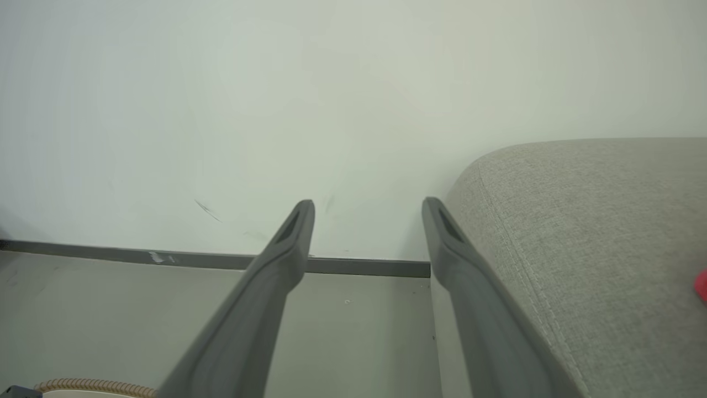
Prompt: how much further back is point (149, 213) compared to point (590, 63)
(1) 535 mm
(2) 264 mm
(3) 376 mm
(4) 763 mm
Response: (2) 264 mm

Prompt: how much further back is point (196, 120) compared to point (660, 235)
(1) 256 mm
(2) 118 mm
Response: (1) 256 mm

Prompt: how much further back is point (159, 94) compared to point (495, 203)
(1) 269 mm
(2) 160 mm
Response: (2) 160 mm

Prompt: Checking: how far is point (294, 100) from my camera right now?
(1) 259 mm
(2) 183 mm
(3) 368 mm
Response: (3) 368 mm

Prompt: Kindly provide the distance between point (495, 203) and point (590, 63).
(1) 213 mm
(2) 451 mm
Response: (1) 213 mm

